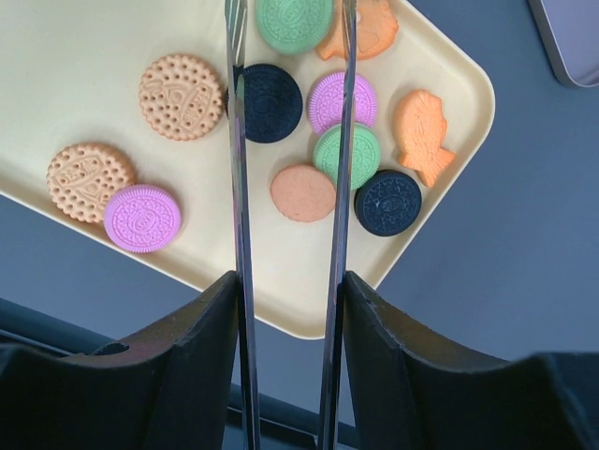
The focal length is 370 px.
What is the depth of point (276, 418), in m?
0.32
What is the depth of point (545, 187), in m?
0.28
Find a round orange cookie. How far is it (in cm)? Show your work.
Position in the image: (180, 88)
Edge pixels: (181, 54), (181, 140)
Size in pixels = 140 - 54 = 86 px
Actual size ≈ 4.7 cm
Depth = focal length × actual size / size in pixels = 370 × 4.7 / 86 = 20.2 cm
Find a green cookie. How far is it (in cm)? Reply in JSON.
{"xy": [367, 147], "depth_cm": 23.1}
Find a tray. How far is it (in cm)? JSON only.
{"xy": [76, 58], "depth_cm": 20.4}
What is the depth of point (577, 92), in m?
0.26
